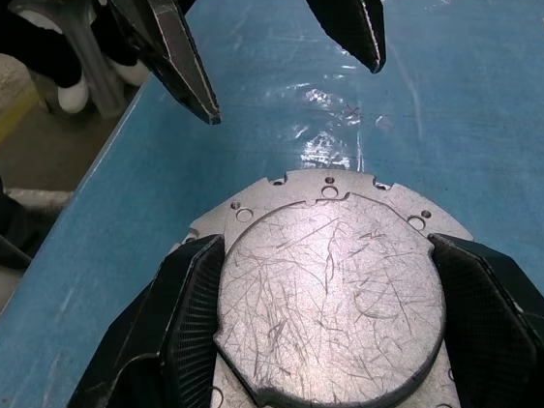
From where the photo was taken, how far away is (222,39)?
277mm

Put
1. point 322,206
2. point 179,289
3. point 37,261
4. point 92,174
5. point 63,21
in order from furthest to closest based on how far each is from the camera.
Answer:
point 63,21, point 92,174, point 37,261, point 322,206, point 179,289

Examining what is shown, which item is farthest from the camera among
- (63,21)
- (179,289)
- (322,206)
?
(63,21)

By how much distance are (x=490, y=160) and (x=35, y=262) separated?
215 millimetres

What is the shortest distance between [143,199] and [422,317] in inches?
5.73

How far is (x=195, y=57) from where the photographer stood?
0.329 ft

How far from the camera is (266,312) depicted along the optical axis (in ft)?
0.27

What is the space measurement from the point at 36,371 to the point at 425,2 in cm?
35.5

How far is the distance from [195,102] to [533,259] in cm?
14.1

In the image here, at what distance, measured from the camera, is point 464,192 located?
174mm

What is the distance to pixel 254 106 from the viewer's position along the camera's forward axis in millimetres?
230

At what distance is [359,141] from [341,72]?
0.222ft

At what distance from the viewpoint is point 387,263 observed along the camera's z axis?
9.0 cm

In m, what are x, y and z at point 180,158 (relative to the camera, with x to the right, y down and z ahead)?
(-0.048, -0.024, 0.206)

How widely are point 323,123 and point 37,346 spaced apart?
169 mm

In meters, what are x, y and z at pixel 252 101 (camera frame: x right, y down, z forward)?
(-0.012, -0.062, 0.234)

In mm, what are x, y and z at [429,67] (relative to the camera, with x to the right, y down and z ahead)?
(103, -90, 248)

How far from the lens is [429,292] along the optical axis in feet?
0.28

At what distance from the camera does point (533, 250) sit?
15.0 centimetres

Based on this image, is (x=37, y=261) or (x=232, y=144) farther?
(x=232, y=144)

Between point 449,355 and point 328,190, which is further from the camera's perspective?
point 328,190

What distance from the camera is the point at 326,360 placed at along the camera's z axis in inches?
2.94
